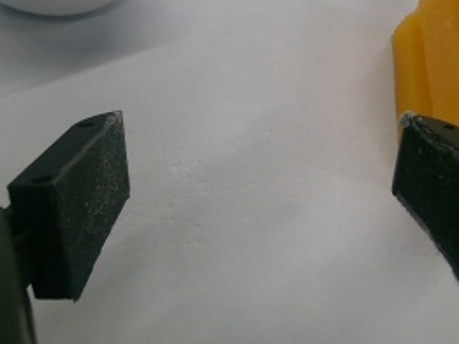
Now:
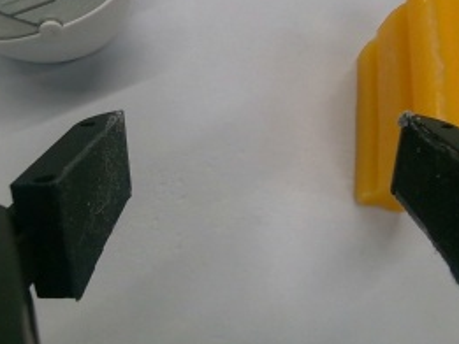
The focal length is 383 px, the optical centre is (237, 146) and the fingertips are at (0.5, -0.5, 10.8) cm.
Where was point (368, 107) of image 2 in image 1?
[412, 86]
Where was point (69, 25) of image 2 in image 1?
out of view
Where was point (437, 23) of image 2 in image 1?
out of view
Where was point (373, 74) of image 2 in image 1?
[417, 48]
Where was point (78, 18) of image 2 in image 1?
out of view
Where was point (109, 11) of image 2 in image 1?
out of view
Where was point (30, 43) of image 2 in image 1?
out of view
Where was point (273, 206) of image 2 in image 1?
[309, 193]
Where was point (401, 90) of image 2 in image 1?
out of view
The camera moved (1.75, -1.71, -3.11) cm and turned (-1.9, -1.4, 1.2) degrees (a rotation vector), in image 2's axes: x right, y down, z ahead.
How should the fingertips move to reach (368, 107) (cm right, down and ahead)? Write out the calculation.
Match in image 1: (412, 86)
Lens distortion: small
With the camera's turn undone = (412, 86) rotated by (1.9, 1.4, -1.2) degrees = (423, 68)
Parallax in x = 423 - 368 = 55 px
Pixels from centre = 423 - 237 = 186 px
Depth = (focal length * move right - pixels from centre * move ahead) / parallax = (383 * 1.75 - 186 * (-3.11)) / 55 = (670.25 - (-578.46)) / 55 = 1248.71 / 55 = 22.7 cm
Right of the camera = (x - centre x) * depth / focal length = (368 - 237) * 22.7 / 383 = 7.8 cm
Down from the camera = (y - centre y) * depth / focal length = (107 - 146) * 22.7 / 383 = -2.3 cm
Offset = (right, down, depth) - fingertips = (7.8, -2.3, 22.7) - (0.5, -0.5, 10.8) = (7.3, -1.8, 11.9) cm
Would closing now pinch that exact spot? no
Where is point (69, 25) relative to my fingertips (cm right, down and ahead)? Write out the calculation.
Match in image 1: out of view, so can't triangulate
Depth by eye: about 16.7 cm
Right of the camera = (x - centre x) * depth / focal length = (69 - 237) * 16.7 / 383 = -7.3 cm
Down from the camera = (y - centre y) * depth / focal length = (25 - 146) * 16.7 / 383 = -5.3 cm
Offset = (right, down, depth) - fingertips = (-7.3, -5.3, 16.7) - (0.5, -0.5, 10.8) = (-7.8, -4.8, 5.9) cm
Would closing now pinch that exact spot? no
